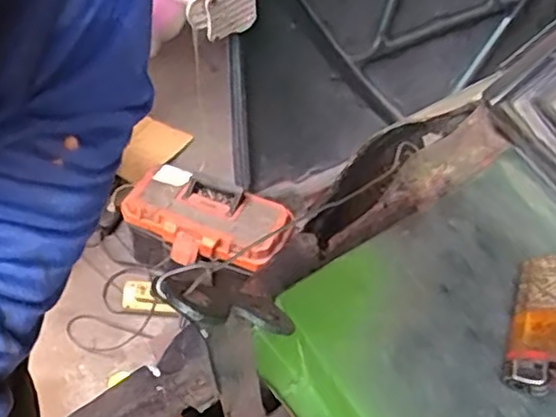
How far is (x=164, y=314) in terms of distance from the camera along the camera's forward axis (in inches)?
59.06

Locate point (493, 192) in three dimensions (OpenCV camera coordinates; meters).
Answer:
(0.117, -0.006, 0.406)

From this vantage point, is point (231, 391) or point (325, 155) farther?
point (325, 155)

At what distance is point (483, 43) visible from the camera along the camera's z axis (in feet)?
6.182

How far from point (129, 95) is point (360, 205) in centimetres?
27.3

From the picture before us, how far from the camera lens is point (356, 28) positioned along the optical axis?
5.300 feet

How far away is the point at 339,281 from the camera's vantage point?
372mm

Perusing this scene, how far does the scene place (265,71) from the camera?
1.584 meters

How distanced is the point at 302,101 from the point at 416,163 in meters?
1.169

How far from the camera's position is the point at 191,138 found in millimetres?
1907

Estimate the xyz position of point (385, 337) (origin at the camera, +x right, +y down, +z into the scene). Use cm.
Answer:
(5.2, 6.6, 33.8)

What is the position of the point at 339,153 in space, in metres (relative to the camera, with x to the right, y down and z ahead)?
(0.143, -0.131, 1.764)

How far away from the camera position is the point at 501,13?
6.122ft

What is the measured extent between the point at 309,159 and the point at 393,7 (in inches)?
15.05

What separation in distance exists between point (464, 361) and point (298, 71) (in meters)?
1.323

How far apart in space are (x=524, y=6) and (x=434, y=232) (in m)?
1.718

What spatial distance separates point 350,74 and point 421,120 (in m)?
1.183

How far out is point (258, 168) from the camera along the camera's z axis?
5.461 feet

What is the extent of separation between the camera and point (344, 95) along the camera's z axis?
5.560 ft
